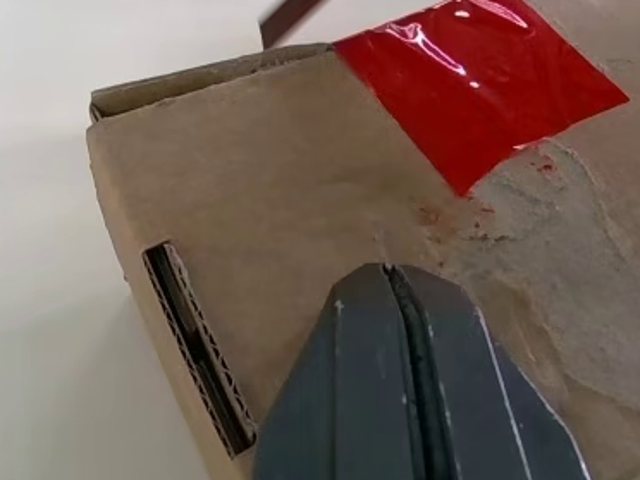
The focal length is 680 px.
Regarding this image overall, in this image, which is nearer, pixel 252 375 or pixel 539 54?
pixel 252 375

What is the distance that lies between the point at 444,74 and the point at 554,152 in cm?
2.6

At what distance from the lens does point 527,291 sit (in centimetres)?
10.8

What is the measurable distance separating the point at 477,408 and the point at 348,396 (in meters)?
0.012

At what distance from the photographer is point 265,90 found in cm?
12.5

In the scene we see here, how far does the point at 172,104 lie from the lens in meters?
0.122

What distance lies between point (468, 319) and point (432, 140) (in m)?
0.050

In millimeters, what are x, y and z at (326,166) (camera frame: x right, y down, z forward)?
(1, -13, 116)

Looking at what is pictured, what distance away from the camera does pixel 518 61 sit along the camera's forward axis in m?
0.136

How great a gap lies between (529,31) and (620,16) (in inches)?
0.90

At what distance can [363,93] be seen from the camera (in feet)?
0.416

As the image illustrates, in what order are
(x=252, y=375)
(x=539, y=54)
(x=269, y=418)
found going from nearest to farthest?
1. (x=269, y=418)
2. (x=252, y=375)
3. (x=539, y=54)

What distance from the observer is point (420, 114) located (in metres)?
0.126

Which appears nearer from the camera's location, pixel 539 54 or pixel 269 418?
pixel 269 418

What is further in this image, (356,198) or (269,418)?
(356,198)

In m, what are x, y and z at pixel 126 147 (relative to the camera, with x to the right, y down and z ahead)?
(-0.033, -0.016, 0.117)

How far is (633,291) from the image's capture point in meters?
0.110

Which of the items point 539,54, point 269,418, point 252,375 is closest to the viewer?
point 269,418

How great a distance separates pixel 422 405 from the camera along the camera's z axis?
0.064 metres

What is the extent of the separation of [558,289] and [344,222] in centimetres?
3.6

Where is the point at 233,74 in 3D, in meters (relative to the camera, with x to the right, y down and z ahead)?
(-0.016, -0.031, 0.127)

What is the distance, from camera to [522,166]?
0.398 ft

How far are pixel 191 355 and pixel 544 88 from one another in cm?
8.6
